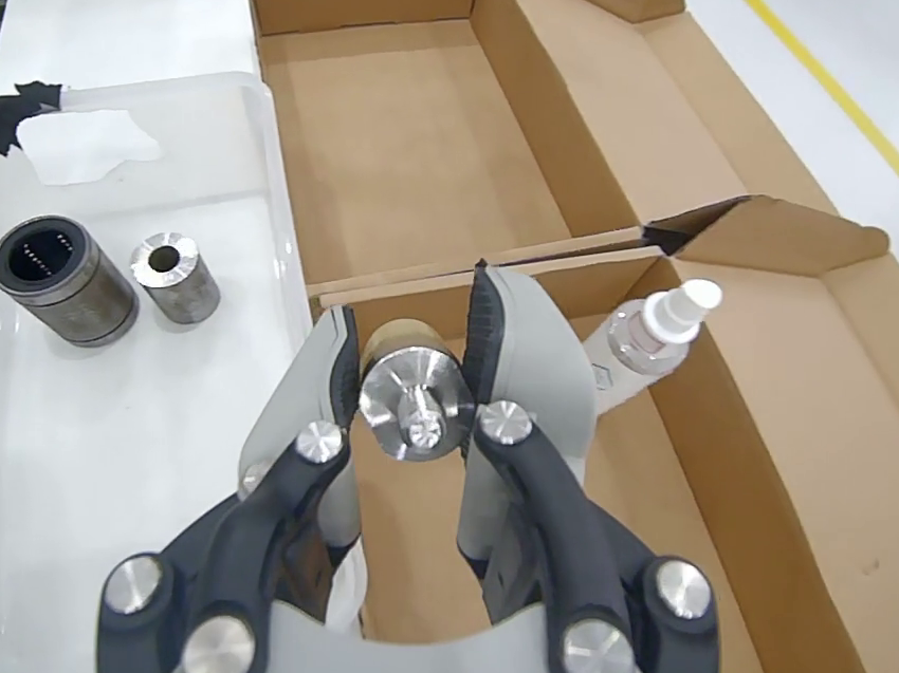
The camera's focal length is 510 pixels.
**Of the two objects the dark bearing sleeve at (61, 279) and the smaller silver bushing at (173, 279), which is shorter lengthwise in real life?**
the smaller silver bushing

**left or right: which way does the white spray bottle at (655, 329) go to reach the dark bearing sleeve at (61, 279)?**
left

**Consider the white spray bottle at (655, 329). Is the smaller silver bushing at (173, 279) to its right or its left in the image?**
left

